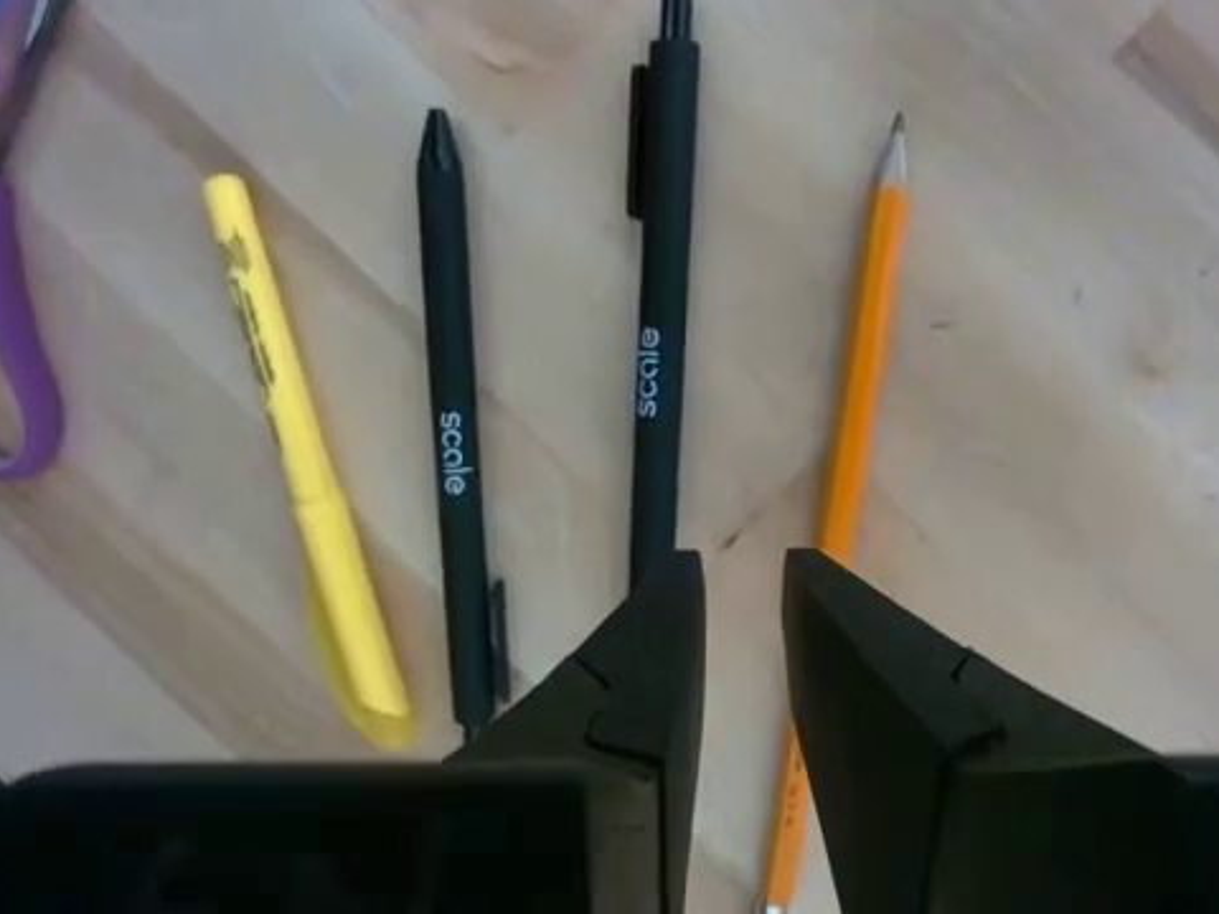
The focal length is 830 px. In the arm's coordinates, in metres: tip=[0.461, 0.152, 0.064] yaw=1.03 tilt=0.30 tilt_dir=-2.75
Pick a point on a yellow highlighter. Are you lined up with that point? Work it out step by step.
Yellow highlighter: pixel (308, 483)
Where the gripper would land: (812, 483)
Gap right in the image ≈ -0.114 m
Gap up in the image ≈ -0.004 m
Image right, in the arm's axes = (cos(yaw), sin(yaw)) = (cos(1.03), sin(1.03)) = (0.515, 0.857)
Image up, in the arm's axes = (-sin(yaw), cos(yaw)) = (-0.857, 0.515)
Move = gap right × image right + gap up × image up = -0.114 × (0.515, 0.857) + (-0.004) × (-0.857, 0.515) = (-0.055, -0.100) m
Target = tip + move = (0.461, 0.152) + (-0.055, -0.100) = (0.406, 0.052) m
Distance to move = √((-0.055)² + (-0.100)²) = 0.114 m
Lined up (within 0.02 m)? 0.114 ≥ 0.02, so no
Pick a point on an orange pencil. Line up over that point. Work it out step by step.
Orange pencil: pixel (852, 382)
Where the gripper would land: (812, 483)
Gap right in the image ≈ 0.008 m
Gap up in the image ≈ 0.022 m
Image right, in the arm's axes = (cos(yaw), sin(yaw)) = (cos(1.03), sin(1.03)) = (0.515, 0.857)
Image up, in the arm's axes = (-sin(yaw), cos(yaw)) = (-0.857, 0.515)
Move = gap right × image right + gap up × image up = 0.008 × (0.515, 0.857) + 0.022 × (-0.857, 0.515) = (-0.015, 0.018) m
Target = tip + move = (0.461, 0.152) + (-0.015, 0.018) = (0.446, 0.170) m
Distance to move = √((-0.015)² + 0.018²) = 0.023 m
Lined up already (within 0.02 m)? 0.023 ≥ 0.02, so no
